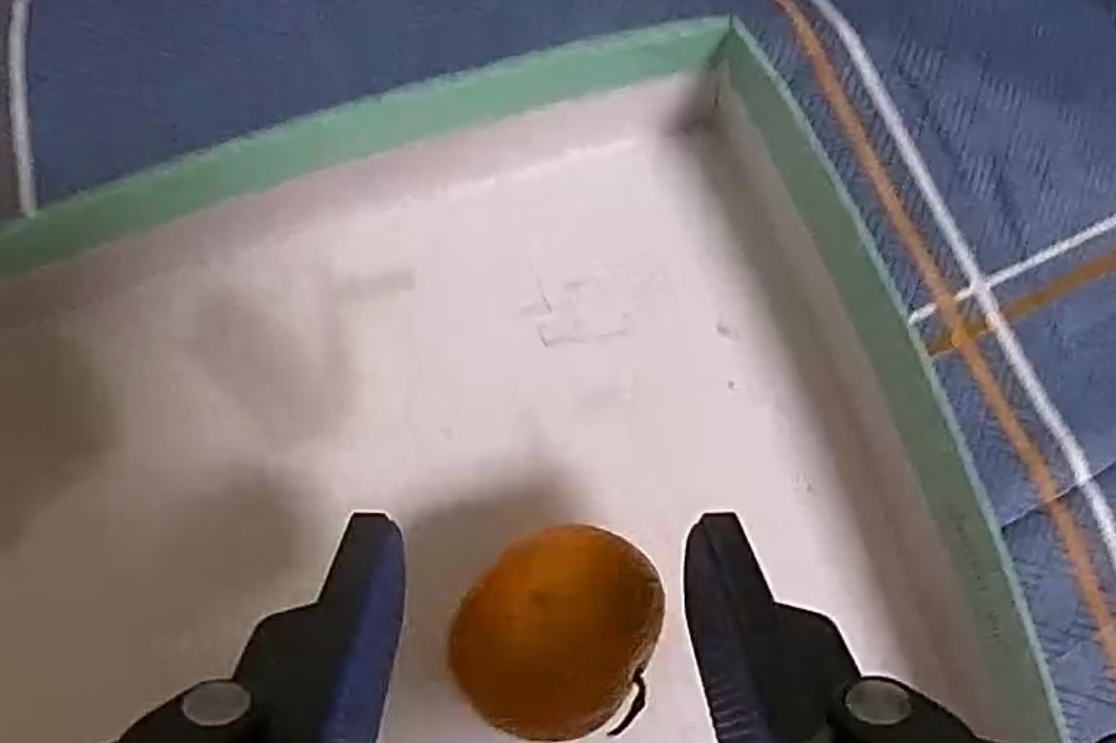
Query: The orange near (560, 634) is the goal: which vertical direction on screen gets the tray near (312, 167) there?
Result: Down.
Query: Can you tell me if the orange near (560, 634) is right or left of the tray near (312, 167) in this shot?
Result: Right.
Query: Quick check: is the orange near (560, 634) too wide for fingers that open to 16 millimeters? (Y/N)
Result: Y.
